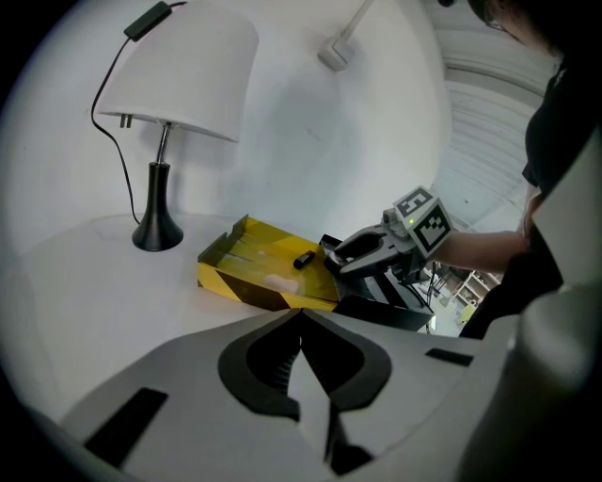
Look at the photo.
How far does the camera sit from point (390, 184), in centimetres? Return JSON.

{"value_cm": 78.4}

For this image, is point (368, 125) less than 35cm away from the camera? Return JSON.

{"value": false}

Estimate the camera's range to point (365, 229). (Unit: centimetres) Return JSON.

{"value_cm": 27.2}

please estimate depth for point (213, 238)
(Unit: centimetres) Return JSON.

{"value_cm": 28.0}

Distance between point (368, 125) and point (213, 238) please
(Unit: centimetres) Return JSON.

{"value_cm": 67.3}

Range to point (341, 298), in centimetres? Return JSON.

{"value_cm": 18.4}

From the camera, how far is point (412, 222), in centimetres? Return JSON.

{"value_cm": 15.8}

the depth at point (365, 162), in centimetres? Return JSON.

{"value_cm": 56.1}

